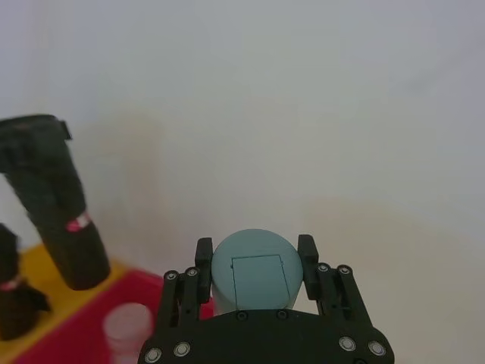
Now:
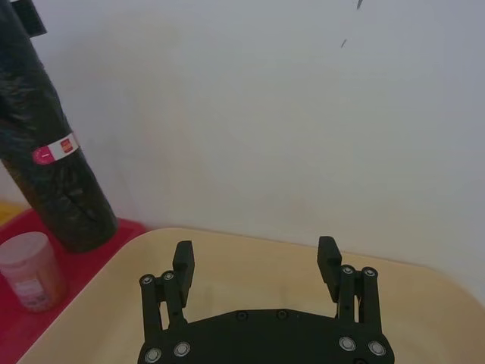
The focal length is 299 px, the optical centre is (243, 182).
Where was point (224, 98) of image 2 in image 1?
[348, 215]
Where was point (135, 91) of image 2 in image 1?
[256, 192]
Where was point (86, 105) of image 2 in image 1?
[205, 194]
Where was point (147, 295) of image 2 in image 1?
on the gripper
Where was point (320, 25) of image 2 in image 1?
[471, 169]
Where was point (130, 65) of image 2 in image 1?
[258, 170]
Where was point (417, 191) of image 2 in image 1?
out of view
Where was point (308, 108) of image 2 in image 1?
[442, 240]
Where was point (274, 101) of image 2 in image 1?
[404, 228]
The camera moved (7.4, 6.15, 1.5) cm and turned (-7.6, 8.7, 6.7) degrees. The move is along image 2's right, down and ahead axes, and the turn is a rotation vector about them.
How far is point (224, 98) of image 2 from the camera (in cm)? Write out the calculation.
Match in image 1: (348, 215)
Lens distortion: small
With the camera's turn undone = (348, 215) rotated by (7.6, -8.7, -6.7) degrees = (300, 165)
Disparity in x = 300 - 224 = 76 px
Pixels from centre = 300 - 243 = 57 px
Depth = (focal length * move right - pixels from centre * move ahead) / disparity = (299 * 7.4 - 57 * 1.5) / 76 = (2212.6 - 85.5) / 76 = 2127.1 / 76 = 28.0 cm
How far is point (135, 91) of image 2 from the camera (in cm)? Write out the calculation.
Match in image 1: (256, 192)
Lens distortion: small
With the camera's turn undone = (256, 192) rotated by (7.6, -8.7, -6.7) degrees = (209, 153)
Disparity in x = 209 - 135 = 74 px
Pixels from centre = 209 - 243 = -34 px
Depth = (focal length * move right - pixels from centre * move ahead) / disparity = (299 * 7.4 - (-34) * 1.5) / 74 = (2212.6 - (-51)) / 74 = 2263.6 / 74 = 30.6 cm
